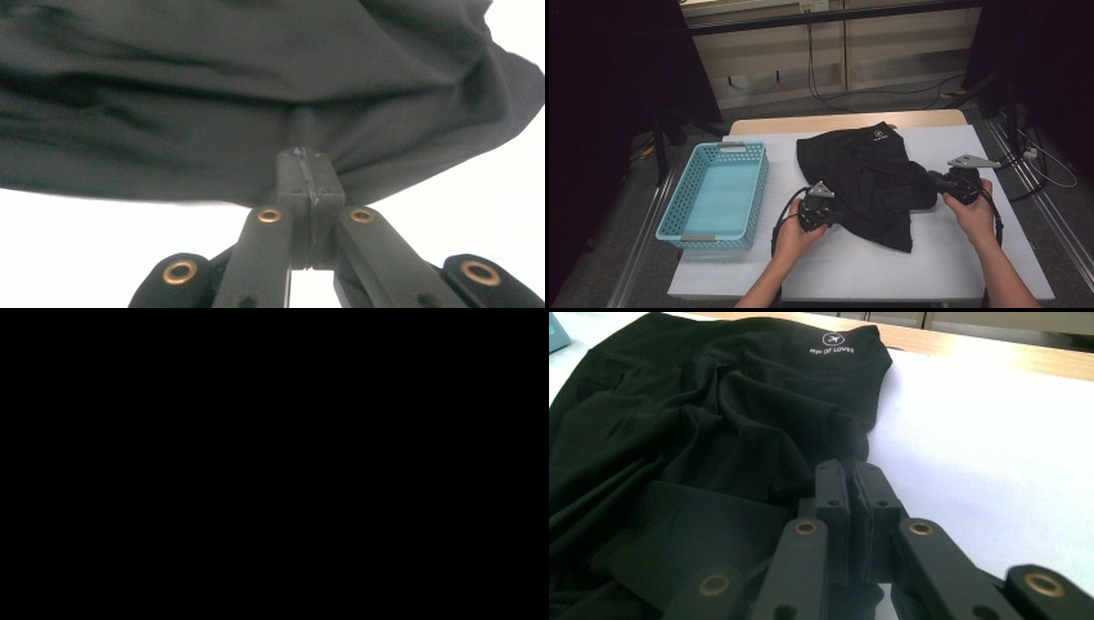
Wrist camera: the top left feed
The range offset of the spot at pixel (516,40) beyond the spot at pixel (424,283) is 153 mm.
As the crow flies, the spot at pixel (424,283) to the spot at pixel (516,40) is 240 mm.
